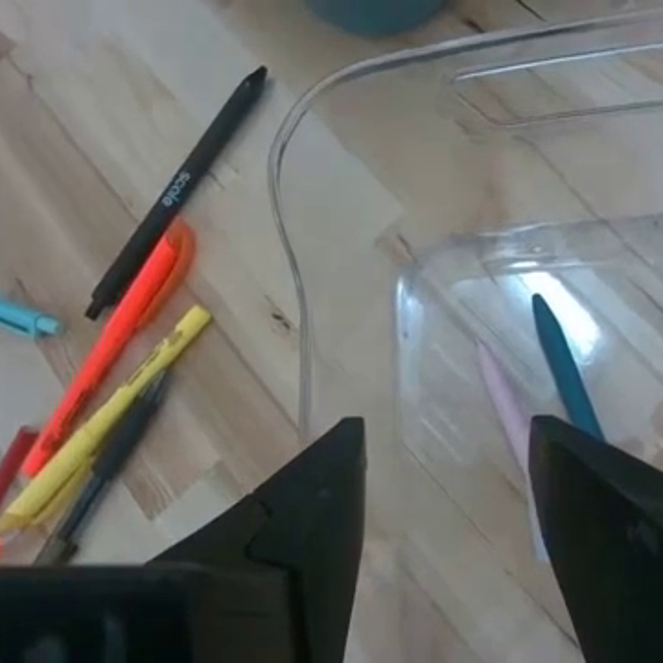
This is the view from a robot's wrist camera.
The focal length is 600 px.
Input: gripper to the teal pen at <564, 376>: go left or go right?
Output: right
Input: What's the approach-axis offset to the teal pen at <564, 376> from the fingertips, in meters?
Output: about 0.115 meters
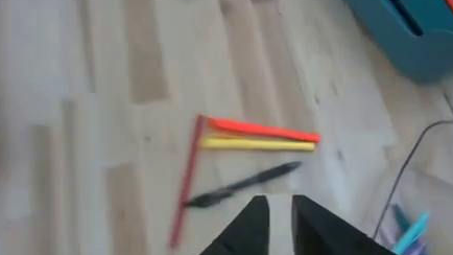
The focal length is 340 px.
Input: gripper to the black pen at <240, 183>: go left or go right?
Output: left
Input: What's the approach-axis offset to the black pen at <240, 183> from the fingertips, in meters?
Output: about 0.259 meters
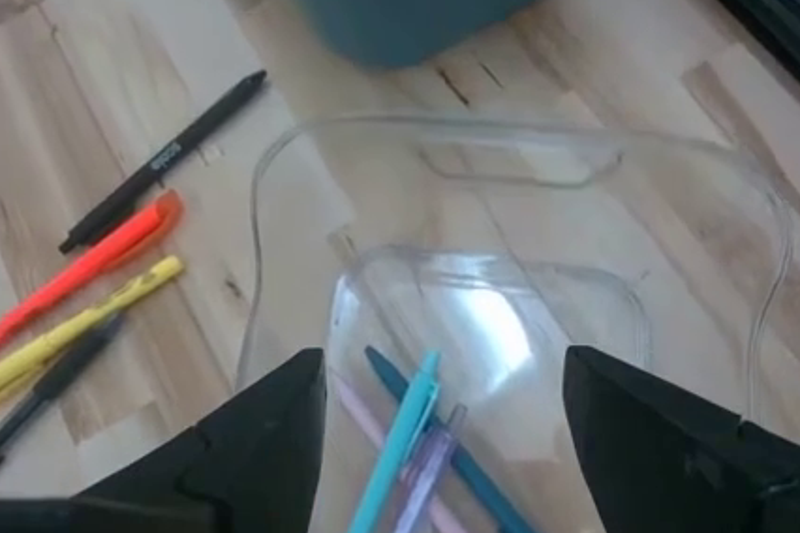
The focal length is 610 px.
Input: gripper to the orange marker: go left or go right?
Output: left
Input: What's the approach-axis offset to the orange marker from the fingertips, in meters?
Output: about 0.190 meters
